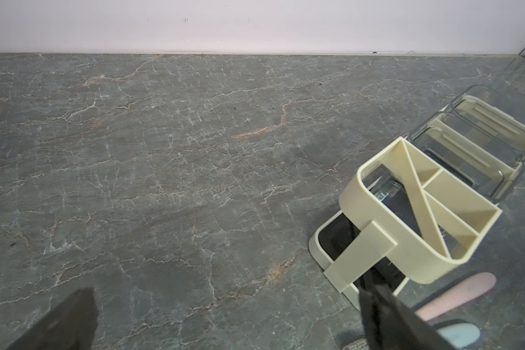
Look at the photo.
- Looking at the image, does the pink toothbrush seen at 481,282 sit to the right of the end effector? Yes or no?
- Yes
- Along the tool's pointing axis, how far past the tip is the pink toothbrush seen at 481,282 in cm?
- 12.8 cm
